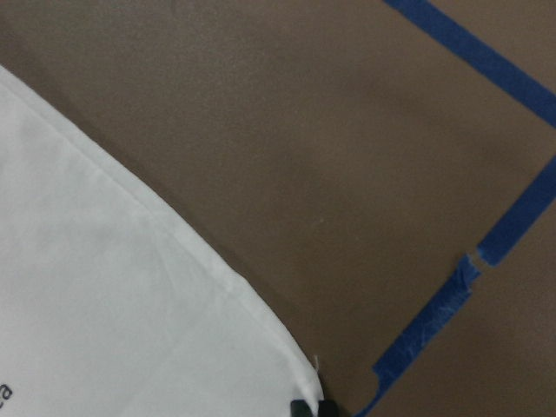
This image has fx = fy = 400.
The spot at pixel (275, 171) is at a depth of 16.3 cm.
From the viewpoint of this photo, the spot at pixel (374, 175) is 15.8 cm away.
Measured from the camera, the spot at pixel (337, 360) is 15.7 cm away.
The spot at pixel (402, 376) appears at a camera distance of 15.4 cm.
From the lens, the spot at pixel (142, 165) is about 17.1 cm away.
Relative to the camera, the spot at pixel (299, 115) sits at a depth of 16.3 cm.
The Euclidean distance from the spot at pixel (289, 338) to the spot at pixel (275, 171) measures 6.7 cm.
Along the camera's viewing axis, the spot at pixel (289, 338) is 15.9 cm out.
